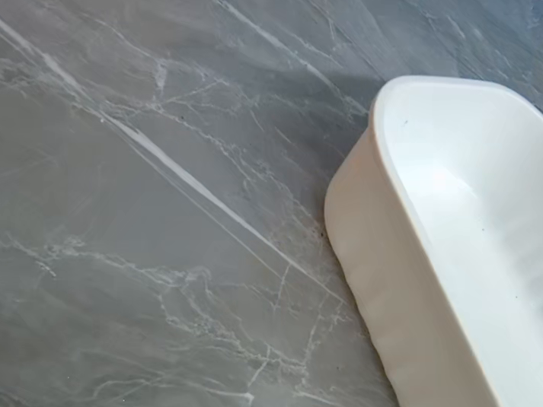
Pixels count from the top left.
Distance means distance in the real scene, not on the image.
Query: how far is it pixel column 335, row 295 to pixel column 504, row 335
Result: 12.0 centimetres
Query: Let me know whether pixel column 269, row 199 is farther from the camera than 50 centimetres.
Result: nope
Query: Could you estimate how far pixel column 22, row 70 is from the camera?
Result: 23.4 centimetres
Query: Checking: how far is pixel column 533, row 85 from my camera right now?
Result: 48.6 centimetres
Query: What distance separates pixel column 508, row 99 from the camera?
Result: 29.3 centimetres
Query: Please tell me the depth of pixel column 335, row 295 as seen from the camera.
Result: 24.5 centimetres
